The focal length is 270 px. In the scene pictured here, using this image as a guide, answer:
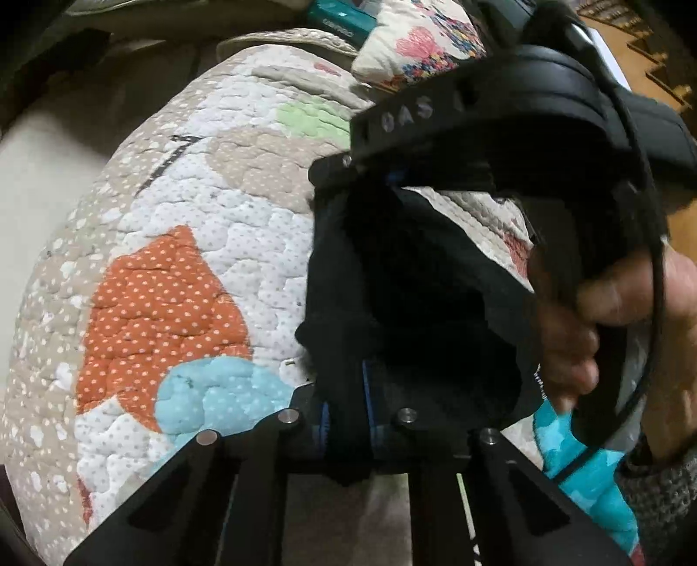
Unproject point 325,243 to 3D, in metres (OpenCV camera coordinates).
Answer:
(-0.012, -0.027, 0.146)

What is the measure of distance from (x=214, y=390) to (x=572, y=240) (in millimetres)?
153

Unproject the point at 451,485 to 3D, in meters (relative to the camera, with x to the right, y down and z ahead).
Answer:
(0.026, 0.048, 0.050)

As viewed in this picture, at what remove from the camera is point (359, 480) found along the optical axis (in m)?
0.117

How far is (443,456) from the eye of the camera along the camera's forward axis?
0.062 m

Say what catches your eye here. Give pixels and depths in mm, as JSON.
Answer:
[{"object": "quilted patchwork bed cover", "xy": [183, 227], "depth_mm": 118}]

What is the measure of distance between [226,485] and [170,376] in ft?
0.177

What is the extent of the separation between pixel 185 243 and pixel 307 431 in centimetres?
10.6

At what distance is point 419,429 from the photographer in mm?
72

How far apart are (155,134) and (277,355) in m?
0.186

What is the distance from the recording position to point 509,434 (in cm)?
22.6

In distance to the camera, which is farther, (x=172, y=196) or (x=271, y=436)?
(x=172, y=196)

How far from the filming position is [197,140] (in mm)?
142

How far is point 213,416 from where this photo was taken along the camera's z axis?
95 millimetres

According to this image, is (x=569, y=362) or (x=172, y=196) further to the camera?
(x=172, y=196)

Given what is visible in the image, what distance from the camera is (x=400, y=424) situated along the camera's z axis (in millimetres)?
74

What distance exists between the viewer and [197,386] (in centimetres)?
9.6

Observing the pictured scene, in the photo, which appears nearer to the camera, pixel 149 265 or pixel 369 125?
pixel 369 125
